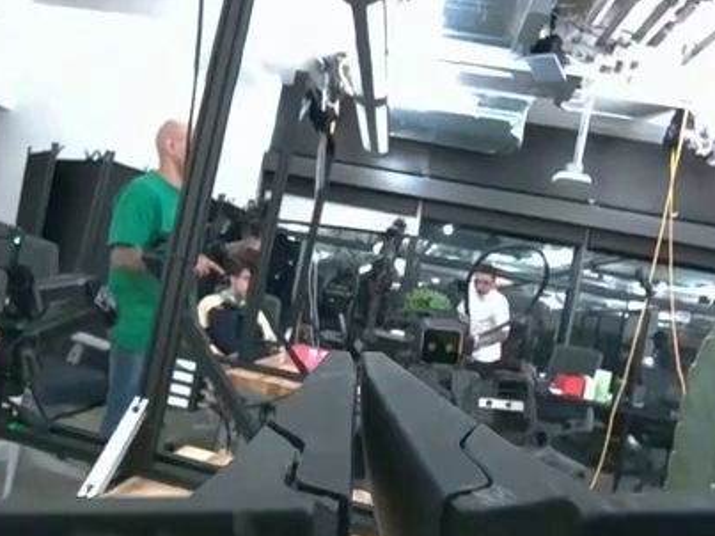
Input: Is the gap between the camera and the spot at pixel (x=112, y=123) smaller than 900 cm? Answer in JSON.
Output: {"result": true}
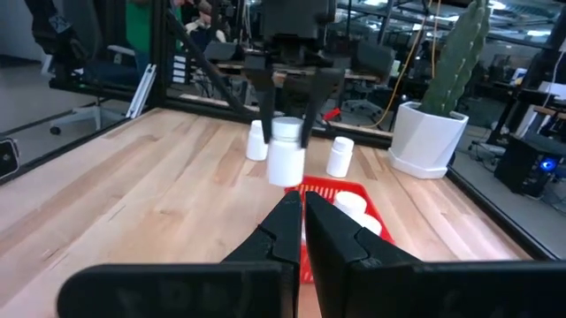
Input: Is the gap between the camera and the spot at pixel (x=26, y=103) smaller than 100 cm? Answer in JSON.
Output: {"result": false}
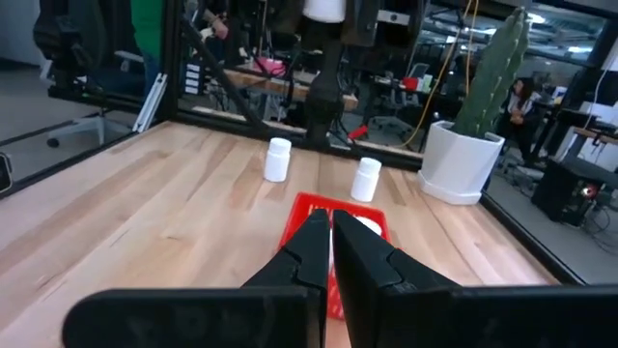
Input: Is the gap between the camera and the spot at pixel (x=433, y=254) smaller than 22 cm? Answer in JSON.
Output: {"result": false}
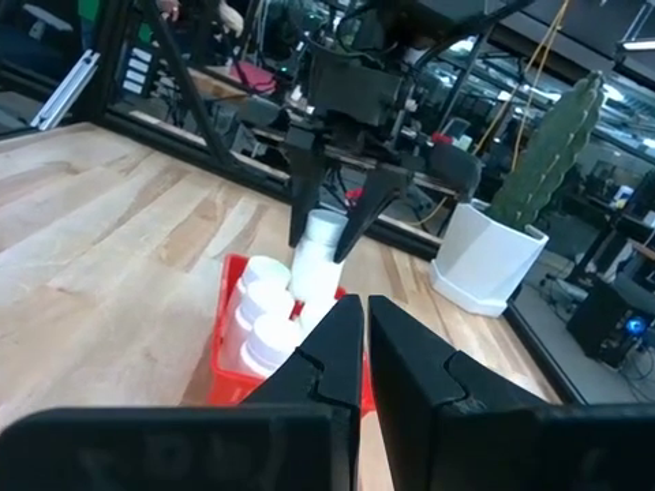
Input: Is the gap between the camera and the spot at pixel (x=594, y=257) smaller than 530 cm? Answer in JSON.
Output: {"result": true}
